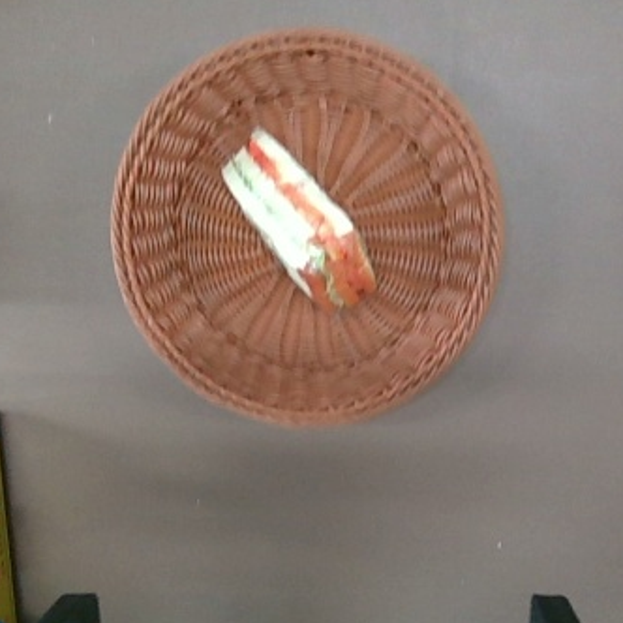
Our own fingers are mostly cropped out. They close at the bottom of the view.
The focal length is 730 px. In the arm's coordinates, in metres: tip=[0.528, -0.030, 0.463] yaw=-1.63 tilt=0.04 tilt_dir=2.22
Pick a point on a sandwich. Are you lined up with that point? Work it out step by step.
Sandwich: pixel (299, 224)
Where the gripper would land: (374, 332)
Gap right in the image ≈ -0.046 m
Gap up in the image ≈ 0.087 m
Image right, in the arm's axes = (cos(yaw), sin(yaw)) = (cos(-1.63), sin(-1.63)) = (-0.059, -0.998)
Image up, in the arm's axes = (-sin(yaw), cos(yaw)) = (0.998, -0.059)
Move = gap right × image right + gap up × image up = -0.046 × (-0.059, -0.998) + 0.087 × (0.998, -0.059) = (0.090, 0.041) m
Goal = tip + move = (0.528, -0.030) + (0.090, 0.041) = (0.618, 0.011) m
Distance to move = √(0.090² + 0.041²) = 0.099 m
Lined up (within 0.02 m)? 0.099 ≥ 0.02, so no
